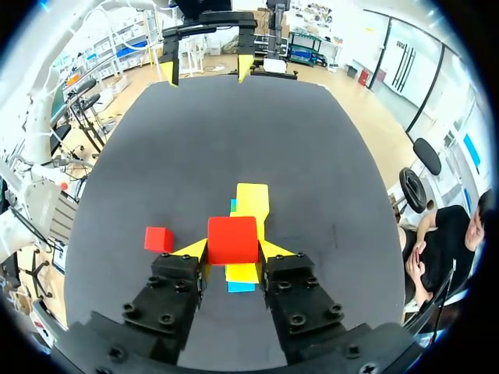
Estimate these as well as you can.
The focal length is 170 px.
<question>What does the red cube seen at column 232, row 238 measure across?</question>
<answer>About 1.2 in.</answer>
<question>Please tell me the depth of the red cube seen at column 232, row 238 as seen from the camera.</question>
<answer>About 3.7 in.</answer>
